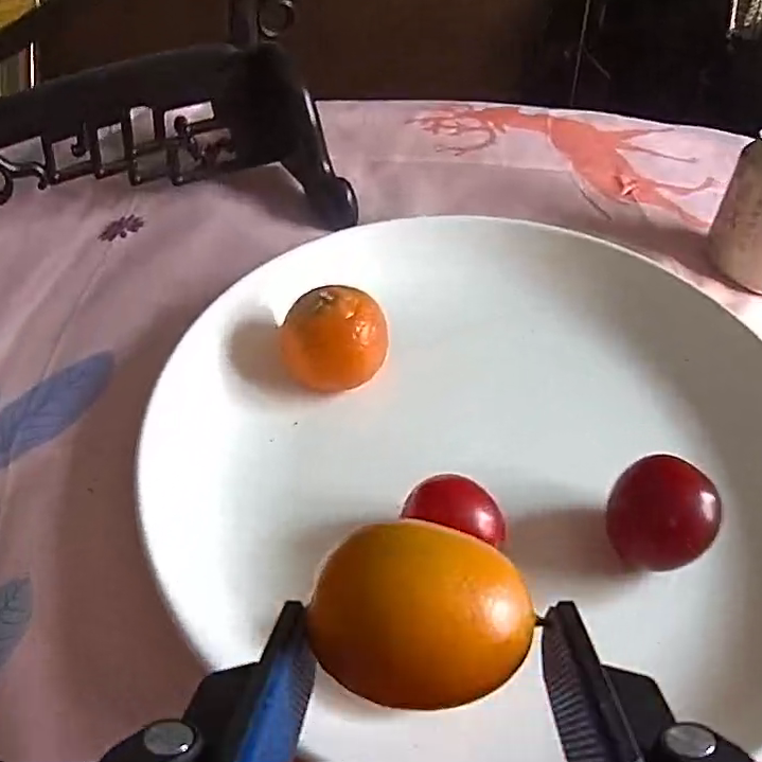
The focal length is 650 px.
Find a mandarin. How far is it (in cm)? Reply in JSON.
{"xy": [334, 337], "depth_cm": 22.5}
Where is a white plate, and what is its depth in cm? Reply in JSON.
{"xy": [639, 330], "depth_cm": 28.2}
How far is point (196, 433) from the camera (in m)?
0.211
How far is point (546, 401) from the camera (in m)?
0.260
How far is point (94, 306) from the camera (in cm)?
27.5
